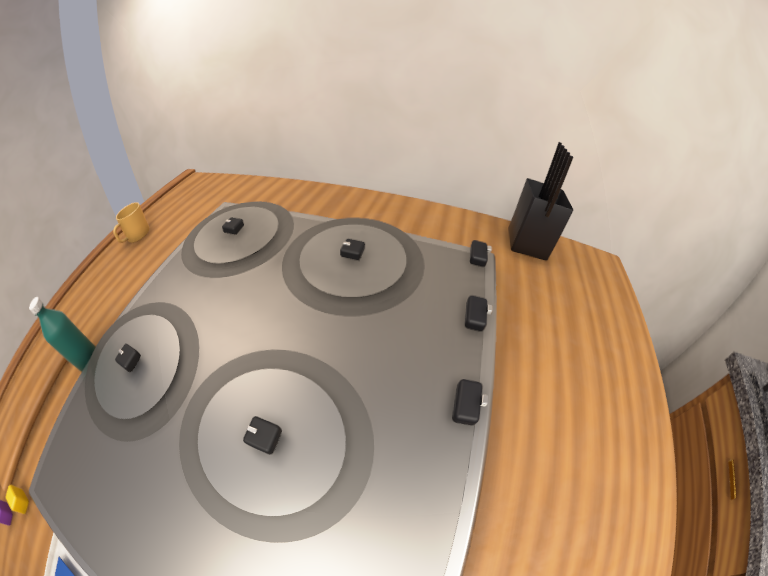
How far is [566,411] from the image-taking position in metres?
0.45

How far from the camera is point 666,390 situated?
1316mm

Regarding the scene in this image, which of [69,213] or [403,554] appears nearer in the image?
[403,554]

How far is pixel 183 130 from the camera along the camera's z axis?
109.9 cm

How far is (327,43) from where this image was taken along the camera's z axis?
742mm

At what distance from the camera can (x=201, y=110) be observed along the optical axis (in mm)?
1005

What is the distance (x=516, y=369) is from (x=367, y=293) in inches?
12.92

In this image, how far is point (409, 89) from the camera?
2.696 feet

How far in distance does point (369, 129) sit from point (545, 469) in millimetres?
1124

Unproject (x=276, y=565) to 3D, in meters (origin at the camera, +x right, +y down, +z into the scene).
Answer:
(-0.140, 0.361, 0.236)

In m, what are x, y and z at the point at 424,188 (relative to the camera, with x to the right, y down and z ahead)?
(0.160, -0.392, 1.093)

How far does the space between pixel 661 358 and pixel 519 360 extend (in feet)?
6.35

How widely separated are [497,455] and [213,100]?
5.182 feet

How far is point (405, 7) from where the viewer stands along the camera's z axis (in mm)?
606

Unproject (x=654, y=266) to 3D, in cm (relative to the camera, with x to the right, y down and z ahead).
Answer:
(130.0, -10.3, 96.6)

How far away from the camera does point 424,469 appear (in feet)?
1.14

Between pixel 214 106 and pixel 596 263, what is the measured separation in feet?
5.42

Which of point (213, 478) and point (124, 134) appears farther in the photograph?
point (124, 134)

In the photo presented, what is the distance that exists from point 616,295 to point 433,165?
77.7 cm

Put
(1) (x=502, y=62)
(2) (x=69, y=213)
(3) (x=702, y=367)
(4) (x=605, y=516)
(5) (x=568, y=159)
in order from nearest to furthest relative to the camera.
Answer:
1. (4) (x=605, y=516)
2. (5) (x=568, y=159)
3. (1) (x=502, y=62)
4. (3) (x=702, y=367)
5. (2) (x=69, y=213)

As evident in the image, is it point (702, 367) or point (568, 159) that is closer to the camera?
point (568, 159)

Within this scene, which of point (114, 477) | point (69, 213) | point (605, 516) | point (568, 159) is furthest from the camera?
point (69, 213)

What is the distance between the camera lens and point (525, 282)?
677 mm
